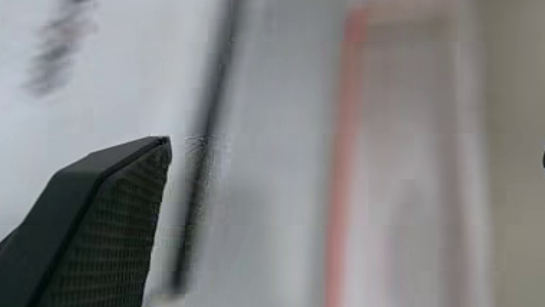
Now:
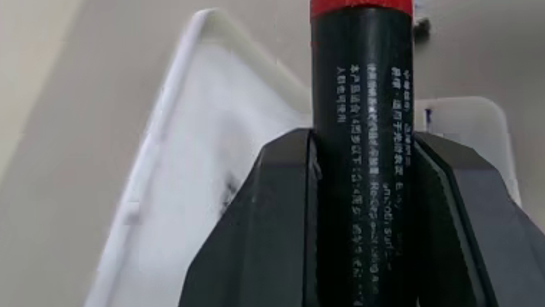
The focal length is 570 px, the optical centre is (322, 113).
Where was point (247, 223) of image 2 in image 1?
on the gripper
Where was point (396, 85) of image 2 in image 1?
moved
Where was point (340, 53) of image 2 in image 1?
moved
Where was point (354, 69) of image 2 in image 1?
moved
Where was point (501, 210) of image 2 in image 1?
on the gripper
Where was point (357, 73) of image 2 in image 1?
moved
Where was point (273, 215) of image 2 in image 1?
on the gripper
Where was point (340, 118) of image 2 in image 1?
moved
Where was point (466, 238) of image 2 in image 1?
on the gripper
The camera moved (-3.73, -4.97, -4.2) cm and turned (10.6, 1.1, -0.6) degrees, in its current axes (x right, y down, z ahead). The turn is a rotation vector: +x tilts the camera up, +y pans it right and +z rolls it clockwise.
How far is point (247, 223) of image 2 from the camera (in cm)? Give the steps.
Same point in image 1: it moves with the camera, so can't triangulate
Estimated depth ~ 7.0 cm
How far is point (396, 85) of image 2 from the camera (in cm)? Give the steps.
Same point in image 1: it moved, so can't triangulate
Estimated depth ~ 9.0 cm
